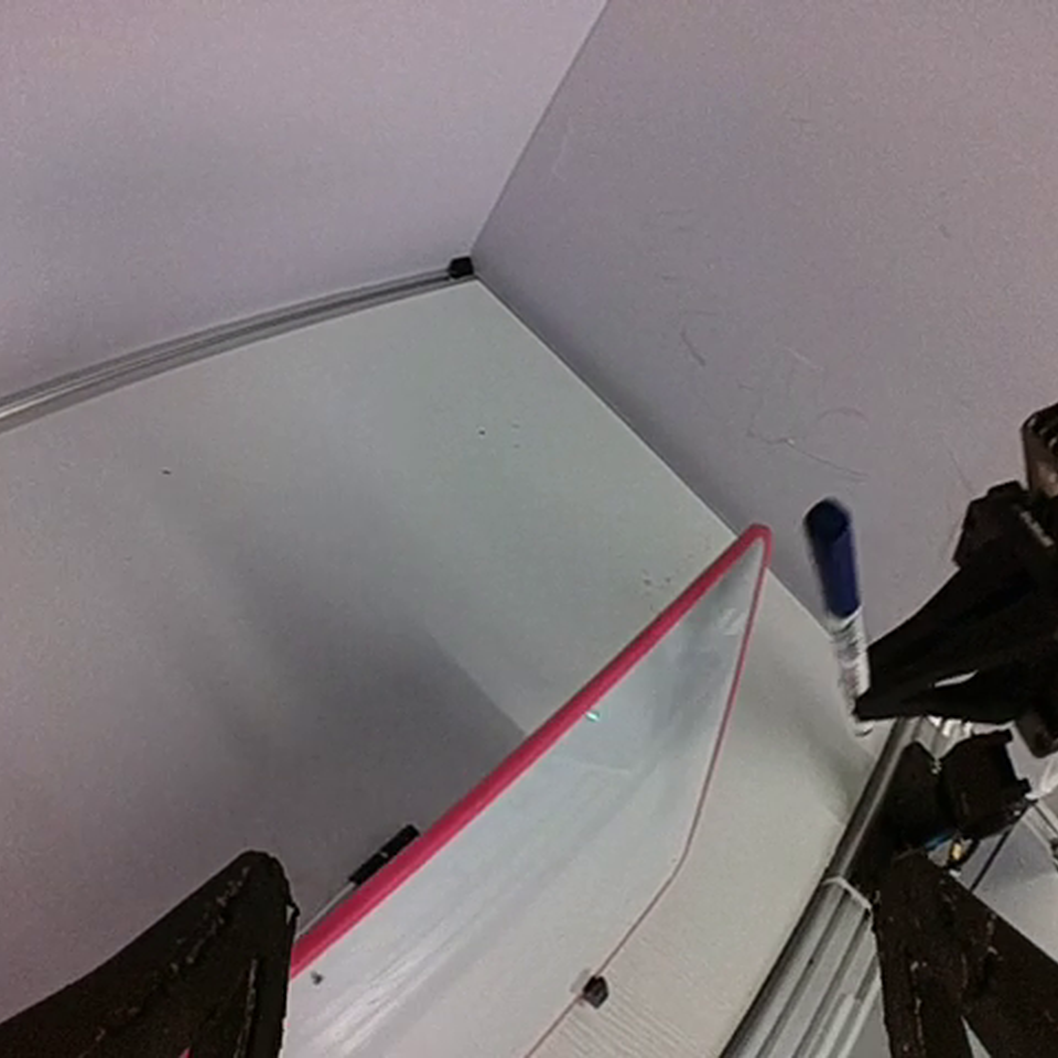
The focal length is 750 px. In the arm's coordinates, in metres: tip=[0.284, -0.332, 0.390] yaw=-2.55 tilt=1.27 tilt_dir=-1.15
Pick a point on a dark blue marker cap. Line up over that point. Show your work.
Dark blue marker cap: at (825, 523)
Going straight down, the gripper lands at: (357, 993)
Offset right in the image ≈ 0.067 m
Offset up in the image ≈ 0.100 m
Image right, in the arm's axes = (cos(yaw), sin(yaw)) = (cos(-2.55), sin(-2.55)) = (-0.830, -0.558)
Image up, in the arm's axes = (-sin(yaw), cos(yaw)) = (0.558, -0.830)
Move = offset right × image right + offset up × image up = 0.067 × (-0.830, -0.558) + 0.100 × (0.558, -0.830) = (0.000, -0.120) m
New position = tip + move = (0.284, -0.332) + (0.000, -0.120) = (0.284, -0.452) m
Length of the move = √(0.000² + (-0.120)²) = 0.120 m
Already lined up (within 0.02 m)? 0.120 ≥ 0.02, so no
